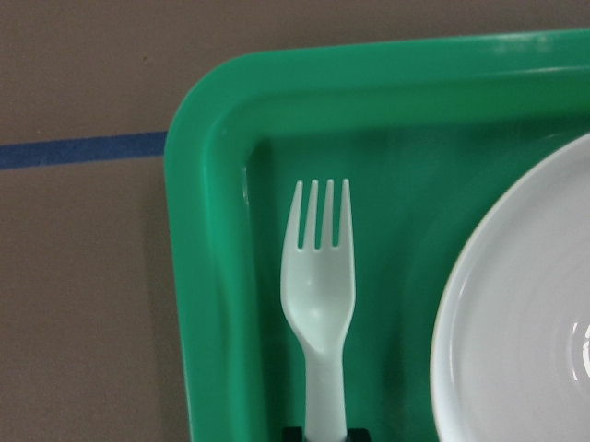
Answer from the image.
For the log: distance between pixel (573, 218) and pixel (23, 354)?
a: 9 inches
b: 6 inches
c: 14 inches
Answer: a
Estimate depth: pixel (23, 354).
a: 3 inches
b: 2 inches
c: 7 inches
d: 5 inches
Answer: c
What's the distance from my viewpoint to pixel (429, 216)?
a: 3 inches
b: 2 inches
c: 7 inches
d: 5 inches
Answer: c
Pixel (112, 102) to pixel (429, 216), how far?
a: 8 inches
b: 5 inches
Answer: b
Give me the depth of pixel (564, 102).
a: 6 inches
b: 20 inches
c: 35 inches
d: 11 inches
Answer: a
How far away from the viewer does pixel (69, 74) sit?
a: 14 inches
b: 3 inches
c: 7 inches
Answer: c
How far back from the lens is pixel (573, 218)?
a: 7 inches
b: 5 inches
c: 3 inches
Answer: a
